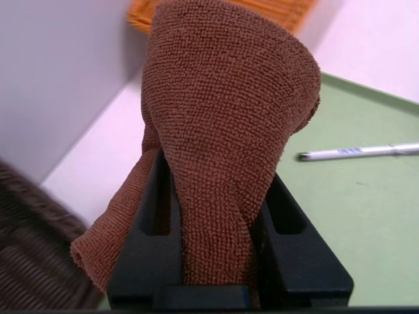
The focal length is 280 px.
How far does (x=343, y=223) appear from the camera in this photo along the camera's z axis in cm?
27.8

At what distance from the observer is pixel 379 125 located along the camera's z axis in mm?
319

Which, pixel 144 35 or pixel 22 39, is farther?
pixel 144 35

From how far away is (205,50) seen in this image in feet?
0.29

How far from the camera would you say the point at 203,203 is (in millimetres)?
84

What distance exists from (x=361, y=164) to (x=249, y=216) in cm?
25.7

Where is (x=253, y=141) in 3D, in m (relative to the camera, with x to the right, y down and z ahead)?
(0.013, -0.005, 0.087)

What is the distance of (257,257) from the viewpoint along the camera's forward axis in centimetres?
8.6

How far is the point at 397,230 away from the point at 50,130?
379mm

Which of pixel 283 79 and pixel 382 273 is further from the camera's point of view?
pixel 382 273

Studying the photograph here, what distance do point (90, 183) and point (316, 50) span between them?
340 millimetres

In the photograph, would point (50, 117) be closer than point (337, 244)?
No

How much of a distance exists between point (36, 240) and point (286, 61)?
328 mm

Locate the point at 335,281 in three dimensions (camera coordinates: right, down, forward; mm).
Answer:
(29, 29, 68)

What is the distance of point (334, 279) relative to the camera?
68 mm

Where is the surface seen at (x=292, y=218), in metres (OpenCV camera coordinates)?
(0.026, 0.020, 0.090)

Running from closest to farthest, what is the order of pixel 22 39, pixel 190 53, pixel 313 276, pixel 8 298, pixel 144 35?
pixel 313 276
pixel 190 53
pixel 22 39
pixel 8 298
pixel 144 35

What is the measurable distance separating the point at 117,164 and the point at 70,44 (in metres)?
0.15

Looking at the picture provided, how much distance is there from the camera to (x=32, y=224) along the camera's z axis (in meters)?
0.30

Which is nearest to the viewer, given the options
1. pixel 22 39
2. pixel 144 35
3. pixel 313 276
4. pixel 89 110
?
pixel 313 276

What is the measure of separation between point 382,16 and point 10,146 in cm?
49.1

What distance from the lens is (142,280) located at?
0.06 meters

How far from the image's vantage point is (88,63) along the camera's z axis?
1.069 feet
